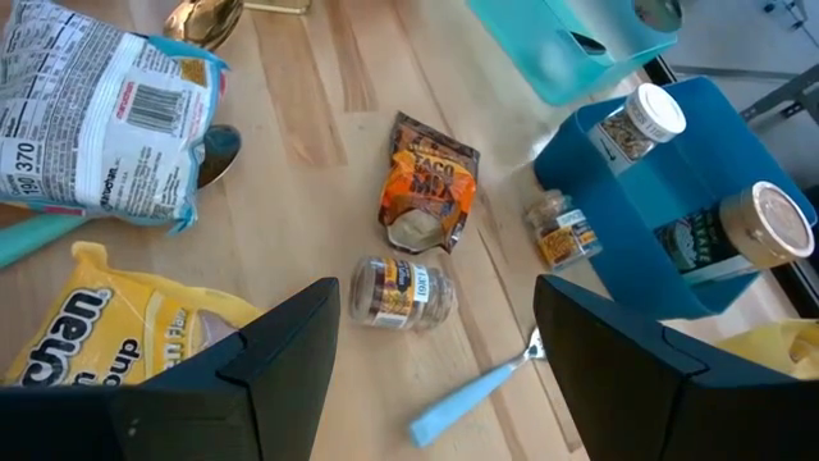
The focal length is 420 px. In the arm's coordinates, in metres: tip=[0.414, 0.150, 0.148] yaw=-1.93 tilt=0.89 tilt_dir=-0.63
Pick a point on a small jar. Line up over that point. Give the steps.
Small jar: pixel (399, 293)
Where the gripper would land: (343, 378)
Error right in the image: about 0.022 m
Error up in the image: about 0.043 m
Image right, in the arm's axes = (cos(yaw), sin(yaw)) = (cos(-1.93), sin(-1.93)) = (-0.352, -0.936)
Image up, in the arm's axes = (-sin(yaw), cos(yaw)) = (0.936, -0.352)
Move = error right * image right + error up * image up = 0.022 * (-0.352, -0.936) + 0.043 * (0.936, -0.352) = (0.033, -0.036) m
Goal = tip + move = (0.414, 0.150) + (0.033, -0.036) = (0.447, 0.114) m
Distance to move = sqrt(0.033^2 + (-0.036)^2) = 0.049 m
Lined up to begin with (within 0.02 m)? 0.049 >= 0.02, so no
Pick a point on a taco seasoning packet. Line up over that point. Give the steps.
Taco seasoning packet: pixel (429, 186)
Where the gripper would land: (343, 378)
Error right in the image: about 0.049 m
Error up in the image: about 0.129 m
Image right, in the arm's axes = (cos(yaw), sin(yaw)) = (cos(-1.93), sin(-1.93)) = (-0.352, -0.936)
Image up, in the arm's axes = (-sin(yaw), cos(yaw)) = (0.936, -0.352)
Move = error right * image right + error up * image up = 0.049 * (-0.352, -0.936) + 0.129 * (0.936, -0.352) = (0.103, -0.091) m
Goal = tip + move = (0.414, 0.150) + (0.103, -0.091) = (0.517, 0.059) m
Distance to move = sqrt(0.103^2 + (-0.091)^2) = 0.137 m
Lined up to begin with (within 0.02 m)? 0.137 >= 0.02, so no
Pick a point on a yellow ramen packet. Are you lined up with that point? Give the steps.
Yellow ramen packet: pixel (117, 334)
Where the gripper would land: (343, 378)
Error right in the image: about -0.105 m
Error up in the image: about 0.007 m
Image right, in the arm's axes = (cos(yaw), sin(yaw)) = (cos(-1.93), sin(-1.93)) = (-0.352, -0.936)
Image up, in the arm's axes = (-sin(yaw), cos(yaw)) = (0.936, -0.352)
Move = error right * image right + error up * image up = -0.105 * (-0.352, -0.936) + 0.007 * (0.936, -0.352) = (0.044, 0.096) m
Goal = tip + move = (0.414, 0.150) + (0.044, 0.096) = (0.458, 0.246) m
Distance to move = sqrt(0.044^2 + 0.096^2) = 0.106 m
Lined up (within 0.02 m)? 0.106 >= 0.02, so no
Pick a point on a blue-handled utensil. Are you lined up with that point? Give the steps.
Blue-handled utensil: pixel (467, 397)
Where the gripper would land: (343, 378)
Error right in the image: about 0.078 m
Error up in the image: about -0.008 m
Image right, in the arm's axes = (cos(yaw), sin(yaw)) = (cos(-1.93), sin(-1.93)) = (-0.352, -0.936)
Image up, in the arm's axes = (-sin(yaw), cos(yaw)) = (0.936, -0.352)
Move = error right * image right + error up * image up = 0.078 * (-0.352, -0.936) + (-0.008) * (0.936, -0.352) = (-0.035, -0.070) m
Goal = tip + move = (0.414, 0.150) + (-0.035, -0.070) = (0.379, 0.080) m
Distance to move = sqrt((-0.035)^2 + (-0.070)^2) = 0.078 m
Lined up (within 0.02 m)? 0.078 >= 0.02, so no
